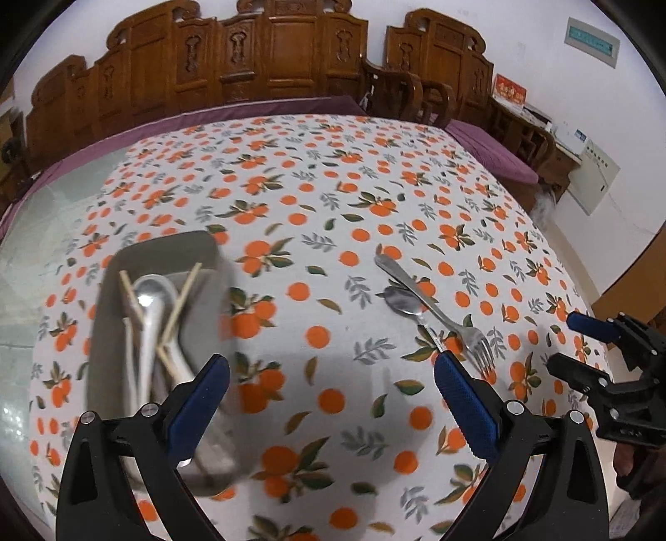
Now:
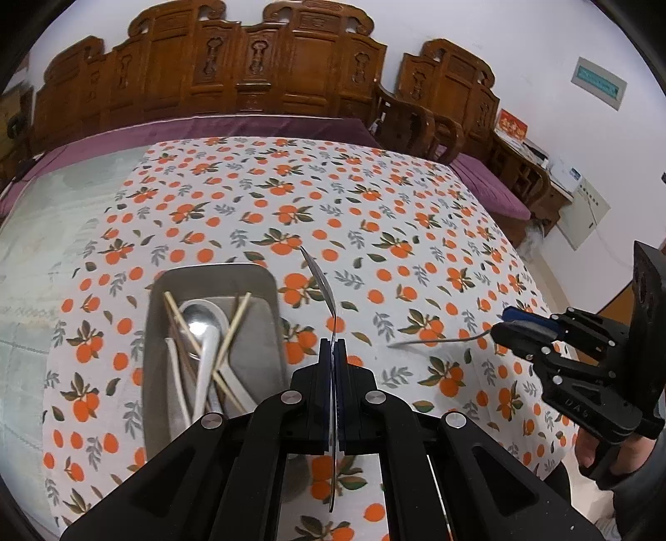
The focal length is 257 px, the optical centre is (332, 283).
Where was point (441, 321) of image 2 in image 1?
[432, 282]
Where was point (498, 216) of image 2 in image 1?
[504, 181]
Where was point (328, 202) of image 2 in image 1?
[302, 168]
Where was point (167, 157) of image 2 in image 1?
[147, 152]
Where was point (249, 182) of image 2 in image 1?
[221, 161]
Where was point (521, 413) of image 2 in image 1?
[539, 393]
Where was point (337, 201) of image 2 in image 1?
[312, 166]
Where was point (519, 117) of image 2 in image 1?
[516, 81]
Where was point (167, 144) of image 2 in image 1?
[147, 140]
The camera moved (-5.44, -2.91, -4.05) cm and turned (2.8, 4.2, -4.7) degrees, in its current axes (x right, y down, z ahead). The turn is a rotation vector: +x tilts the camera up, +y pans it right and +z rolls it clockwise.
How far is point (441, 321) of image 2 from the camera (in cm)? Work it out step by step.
Same point in image 1: (432, 282)
Lens distortion: too large to triangulate
Depth ≈ 31.5 cm
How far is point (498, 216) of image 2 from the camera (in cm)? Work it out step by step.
Same point in image 1: (504, 181)
Lens distortion: too large to triangulate
Depth ≈ 92.9 cm
